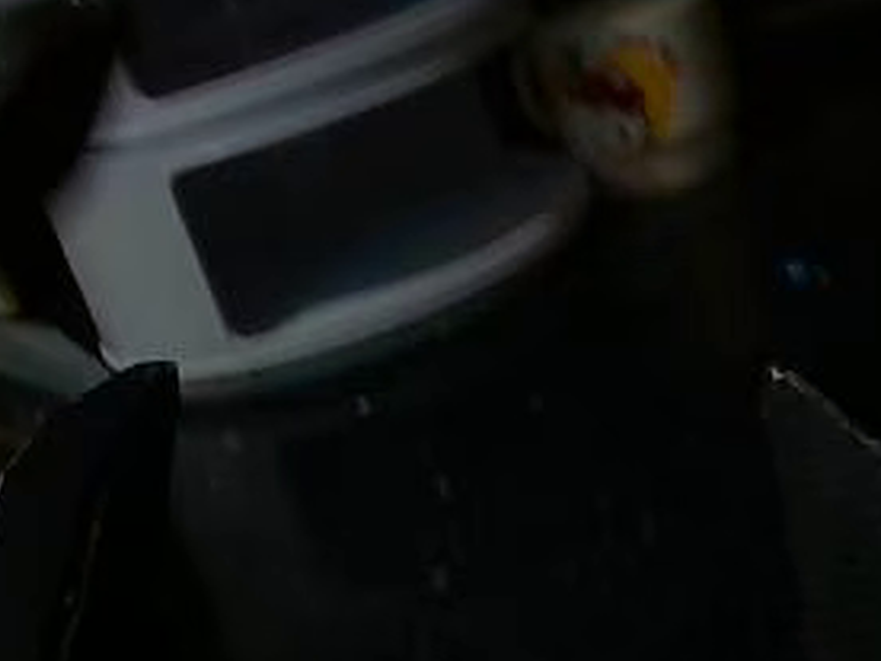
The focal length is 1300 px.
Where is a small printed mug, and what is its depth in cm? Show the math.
Location: (636, 81)
Opposite edges: (544, 119), (730, 72)
Size in the image = √((730 - 544)² + (119 - 72)²) = 192 px
True size ≈ 8.2 cm
Depth = focal length × true size / size in the image = 1300 × 8.2 / 192 = 55.5 cm
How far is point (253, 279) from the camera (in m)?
0.53
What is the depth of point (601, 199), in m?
0.58
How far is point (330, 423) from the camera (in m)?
0.46
